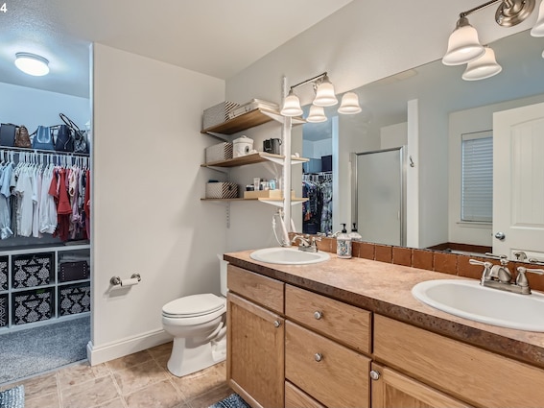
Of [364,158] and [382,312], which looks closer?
[382,312]

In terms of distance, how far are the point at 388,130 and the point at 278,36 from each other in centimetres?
114

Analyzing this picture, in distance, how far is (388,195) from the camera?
170 centimetres

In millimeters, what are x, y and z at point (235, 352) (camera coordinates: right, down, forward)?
(-217, 889, 1738)

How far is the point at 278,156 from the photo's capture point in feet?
7.18

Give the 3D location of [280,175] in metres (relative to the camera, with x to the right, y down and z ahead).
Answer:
(0.07, -0.23, 2.32)

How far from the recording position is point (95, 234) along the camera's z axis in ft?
7.32

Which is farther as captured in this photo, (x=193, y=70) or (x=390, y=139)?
(x=193, y=70)

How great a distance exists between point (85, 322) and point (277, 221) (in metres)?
2.28

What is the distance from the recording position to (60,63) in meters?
2.53

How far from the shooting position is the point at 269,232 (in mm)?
2447

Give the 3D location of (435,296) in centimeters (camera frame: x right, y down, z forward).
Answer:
(64, 36, 114)

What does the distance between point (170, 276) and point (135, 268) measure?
32 centimetres

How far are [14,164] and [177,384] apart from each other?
2697 mm

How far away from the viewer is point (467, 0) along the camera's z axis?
1329 mm

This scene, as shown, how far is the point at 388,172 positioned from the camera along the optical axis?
5.55 feet

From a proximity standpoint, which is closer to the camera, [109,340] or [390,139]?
[390,139]

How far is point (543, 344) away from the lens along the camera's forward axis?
0.70 m

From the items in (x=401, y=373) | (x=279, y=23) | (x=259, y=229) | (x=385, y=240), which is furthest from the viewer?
(x=259, y=229)

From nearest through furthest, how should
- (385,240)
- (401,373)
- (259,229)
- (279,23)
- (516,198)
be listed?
(401,373) → (516,198) → (385,240) → (279,23) → (259,229)

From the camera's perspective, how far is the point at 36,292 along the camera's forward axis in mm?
2835

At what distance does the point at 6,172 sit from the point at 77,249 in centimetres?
95

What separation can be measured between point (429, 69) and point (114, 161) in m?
2.25
